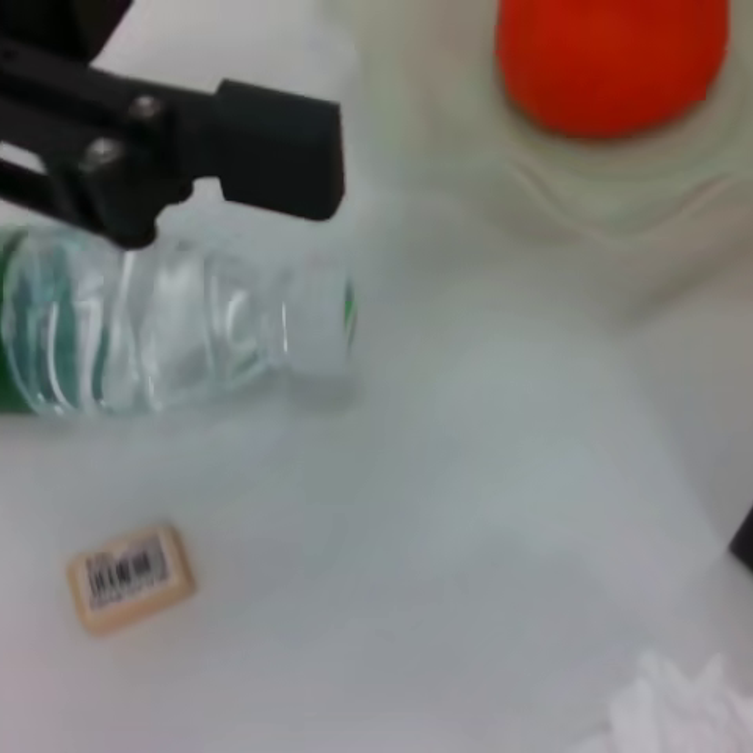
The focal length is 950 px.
Question: Quick one: the bottle at pixel [33, 320] or the orange, which is farther out from the camera? Answer in a sentence.
Answer: The more distant is the orange.

